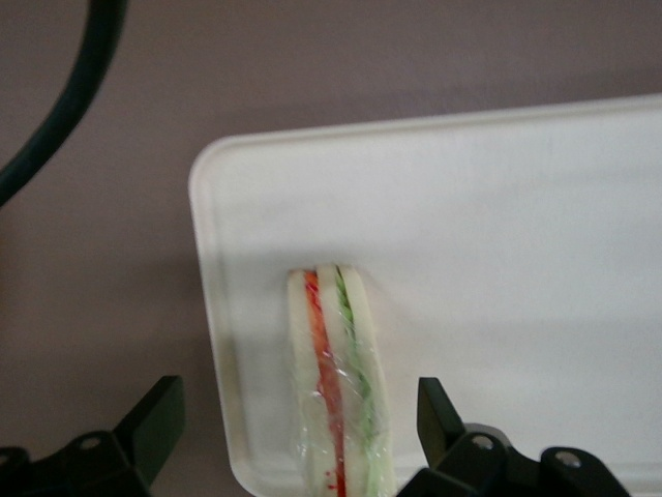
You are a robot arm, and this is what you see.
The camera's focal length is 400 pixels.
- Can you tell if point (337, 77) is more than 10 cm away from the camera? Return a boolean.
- true
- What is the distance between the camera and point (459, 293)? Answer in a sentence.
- I'd say 27.3 cm.
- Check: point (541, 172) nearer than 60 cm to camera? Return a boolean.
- true
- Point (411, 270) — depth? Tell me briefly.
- About 27.2 cm from the camera.
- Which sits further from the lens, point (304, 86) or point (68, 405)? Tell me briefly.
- Point (68, 405).
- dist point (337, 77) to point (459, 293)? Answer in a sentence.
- It's about 16.3 cm.
